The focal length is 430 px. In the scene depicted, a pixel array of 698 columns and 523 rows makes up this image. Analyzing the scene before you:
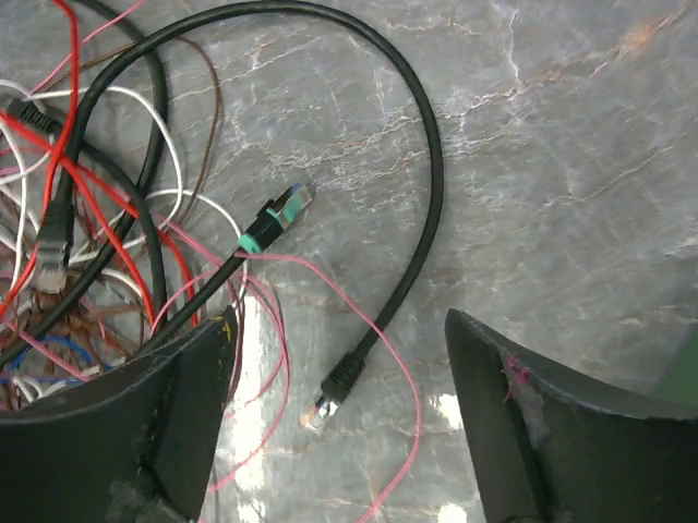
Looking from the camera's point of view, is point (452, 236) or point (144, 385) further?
point (452, 236)

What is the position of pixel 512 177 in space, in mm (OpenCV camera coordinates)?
(83, -43, 213)

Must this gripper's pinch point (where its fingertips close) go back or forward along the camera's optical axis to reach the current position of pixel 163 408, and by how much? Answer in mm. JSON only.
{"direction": "back", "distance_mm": 60}

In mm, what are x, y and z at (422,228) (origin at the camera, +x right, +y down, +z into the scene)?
(38, -17, 216)

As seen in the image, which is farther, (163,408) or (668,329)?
(668,329)

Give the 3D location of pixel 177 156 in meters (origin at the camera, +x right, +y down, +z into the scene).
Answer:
(-0.091, -0.057, 0.226)

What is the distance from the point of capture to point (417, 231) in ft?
0.710

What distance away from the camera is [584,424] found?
0.211ft

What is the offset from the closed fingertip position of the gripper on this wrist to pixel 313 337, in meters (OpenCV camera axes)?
(-0.015, 0.018, 0.069)

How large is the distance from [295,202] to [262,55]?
8.7 cm

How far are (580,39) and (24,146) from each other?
1.002 ft

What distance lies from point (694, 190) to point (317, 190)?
0.185 m

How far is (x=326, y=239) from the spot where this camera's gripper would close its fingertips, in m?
0.079

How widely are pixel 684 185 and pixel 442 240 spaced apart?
120 mm

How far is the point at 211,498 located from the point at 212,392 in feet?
0.434

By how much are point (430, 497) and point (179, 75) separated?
0.846 ft

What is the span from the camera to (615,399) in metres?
0.073

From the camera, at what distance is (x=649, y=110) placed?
8.21 inches

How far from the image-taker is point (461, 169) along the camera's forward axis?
0.216m

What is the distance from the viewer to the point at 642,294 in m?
0.204

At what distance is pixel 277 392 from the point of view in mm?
218

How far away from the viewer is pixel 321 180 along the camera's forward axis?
0.223 metres

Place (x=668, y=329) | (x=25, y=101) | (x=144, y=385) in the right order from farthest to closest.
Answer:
(x=25, y=101) > (x=668, y=329) > (x=144, y=385)

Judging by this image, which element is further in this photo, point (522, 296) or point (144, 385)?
point (522, 296)

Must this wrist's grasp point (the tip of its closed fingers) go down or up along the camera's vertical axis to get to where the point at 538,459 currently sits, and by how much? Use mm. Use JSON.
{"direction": "down", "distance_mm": 17}

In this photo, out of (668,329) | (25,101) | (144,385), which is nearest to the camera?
(144,385)

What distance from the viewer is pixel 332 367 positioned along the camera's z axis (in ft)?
0.711
